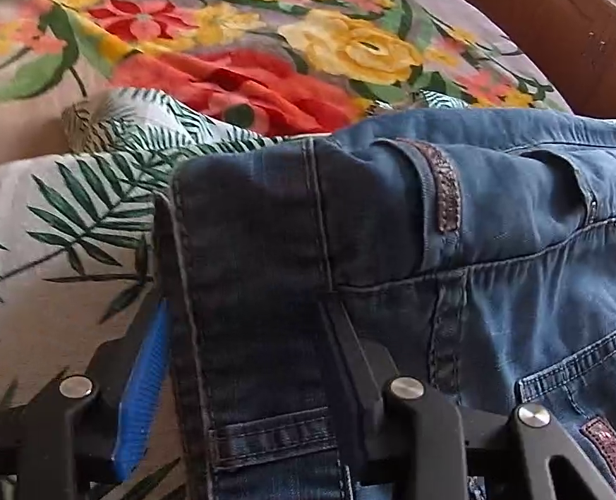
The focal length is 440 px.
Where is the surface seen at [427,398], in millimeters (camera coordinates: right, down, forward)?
(22, 27, 74)

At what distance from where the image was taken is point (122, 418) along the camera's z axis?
66 millimetres

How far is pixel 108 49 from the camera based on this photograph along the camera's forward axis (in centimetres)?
61.2

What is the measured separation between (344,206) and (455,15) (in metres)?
1.19

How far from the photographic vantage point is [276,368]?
0.11 metres

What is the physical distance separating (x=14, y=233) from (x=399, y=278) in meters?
0.16

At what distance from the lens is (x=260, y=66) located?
2.297ft

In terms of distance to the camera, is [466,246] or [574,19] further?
[574,19]

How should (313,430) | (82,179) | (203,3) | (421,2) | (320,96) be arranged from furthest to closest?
(421,2) > (203,3) > (320,96) > (82,179) > (313,430)

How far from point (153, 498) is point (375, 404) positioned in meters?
0.09

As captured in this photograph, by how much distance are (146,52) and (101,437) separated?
0.73m

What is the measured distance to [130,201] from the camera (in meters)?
0.18

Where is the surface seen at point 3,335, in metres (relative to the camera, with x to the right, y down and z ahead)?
(-0.112, 0.036, 0.134)

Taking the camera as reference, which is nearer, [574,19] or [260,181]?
[260,181]

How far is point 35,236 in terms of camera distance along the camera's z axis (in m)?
0.16

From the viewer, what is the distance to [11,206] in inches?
6.50

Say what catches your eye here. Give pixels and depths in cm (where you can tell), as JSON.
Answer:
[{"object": "palm-leaf pillow", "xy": [56, 220], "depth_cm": 16.7}, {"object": "blue jeans", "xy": [535, 234]}]

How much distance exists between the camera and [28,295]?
14.6 centimetres
